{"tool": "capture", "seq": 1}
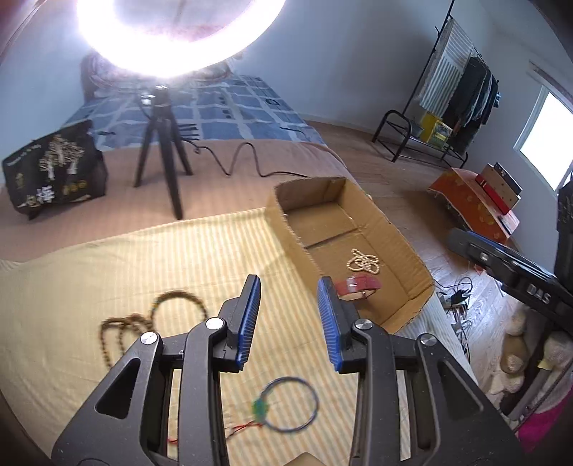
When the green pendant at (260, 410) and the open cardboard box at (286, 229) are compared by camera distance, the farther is the open cardboard box.
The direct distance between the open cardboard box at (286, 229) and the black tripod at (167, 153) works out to 0.203 metres.
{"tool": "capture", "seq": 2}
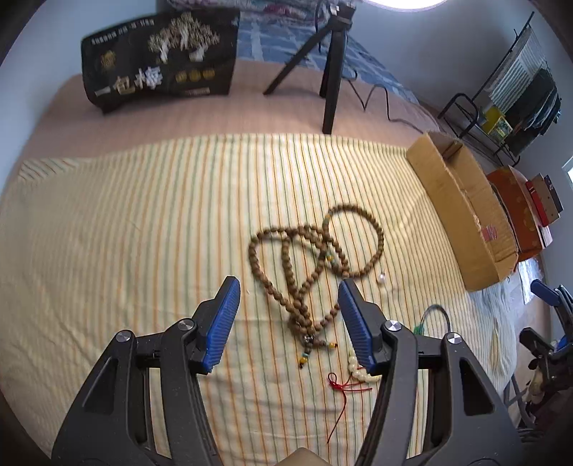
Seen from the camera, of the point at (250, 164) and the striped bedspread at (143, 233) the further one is the point at (250, 164).
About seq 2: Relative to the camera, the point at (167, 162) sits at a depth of 0.207 metres.
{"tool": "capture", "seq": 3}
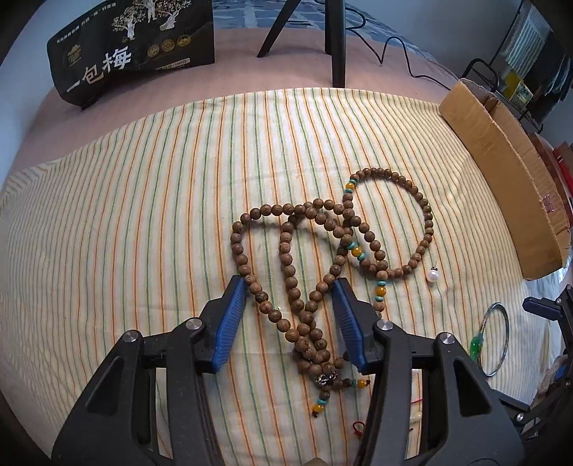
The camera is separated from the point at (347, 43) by 0.290 metres.
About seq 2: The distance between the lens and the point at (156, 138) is 0.221 metres.
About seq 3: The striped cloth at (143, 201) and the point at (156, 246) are 0.037 metres apart.
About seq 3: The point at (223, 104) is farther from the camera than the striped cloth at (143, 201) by 0.043 metres.
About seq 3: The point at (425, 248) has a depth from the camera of 0.132 metres.
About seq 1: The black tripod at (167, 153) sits 0.274 metres from the camera.
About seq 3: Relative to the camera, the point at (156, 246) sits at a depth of 0.118 metres.
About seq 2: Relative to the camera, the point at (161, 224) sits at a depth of 0.179 metres.
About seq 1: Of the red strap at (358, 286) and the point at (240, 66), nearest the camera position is the red strap at (358, 286).
